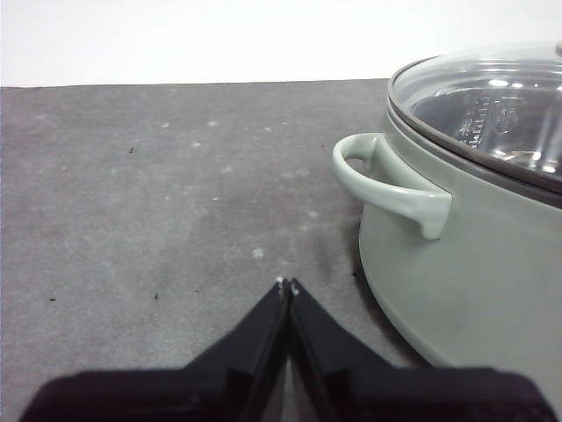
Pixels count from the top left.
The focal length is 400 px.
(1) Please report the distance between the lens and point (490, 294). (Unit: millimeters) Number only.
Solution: 175
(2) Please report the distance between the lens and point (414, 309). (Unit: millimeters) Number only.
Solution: 219
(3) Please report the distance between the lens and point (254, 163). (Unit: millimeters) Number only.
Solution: 461
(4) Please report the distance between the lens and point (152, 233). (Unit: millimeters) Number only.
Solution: 349
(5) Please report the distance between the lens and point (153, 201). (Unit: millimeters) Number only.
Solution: 391
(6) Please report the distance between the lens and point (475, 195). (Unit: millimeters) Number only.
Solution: 166
